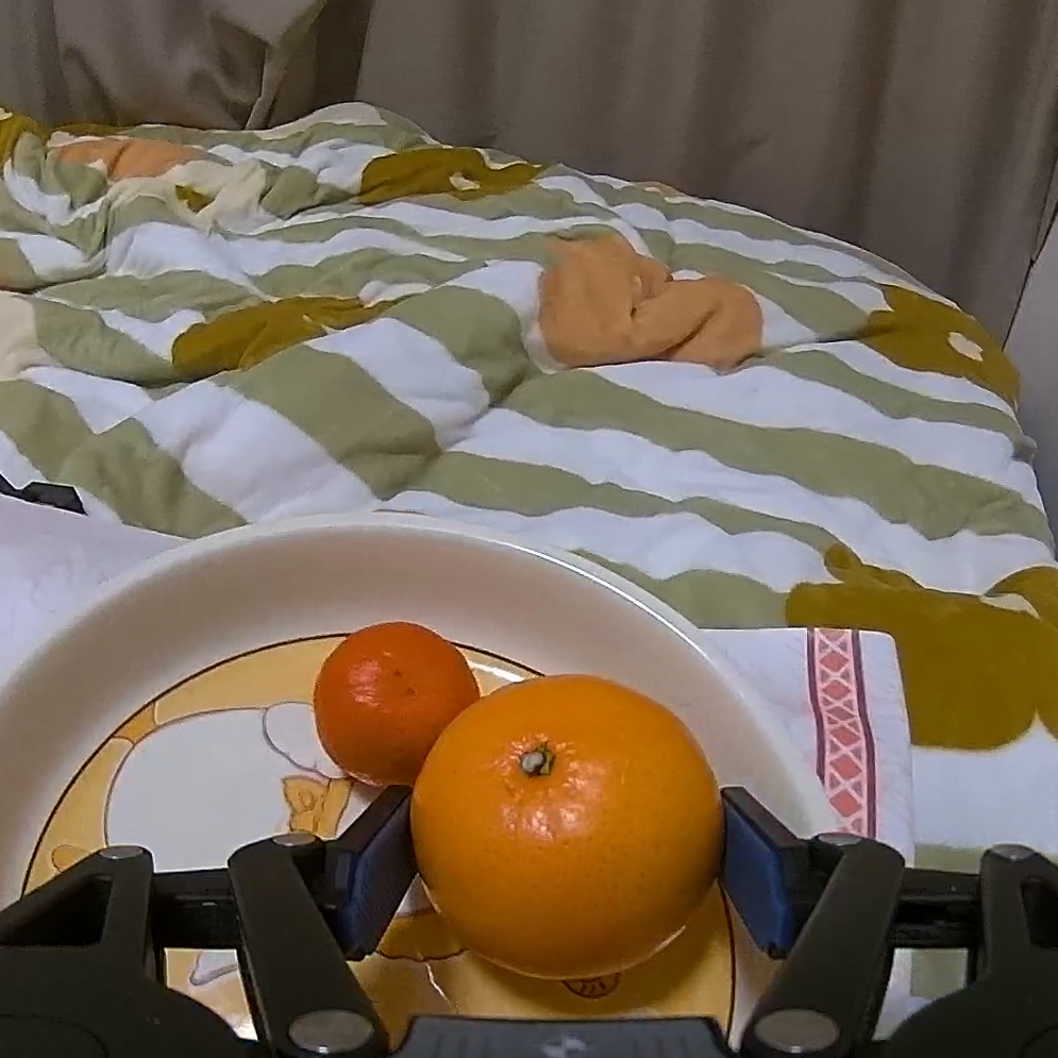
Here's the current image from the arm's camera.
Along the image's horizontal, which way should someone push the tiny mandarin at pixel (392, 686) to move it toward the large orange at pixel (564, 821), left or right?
right
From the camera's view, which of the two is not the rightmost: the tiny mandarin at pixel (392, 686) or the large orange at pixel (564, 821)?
the tiny mandarin
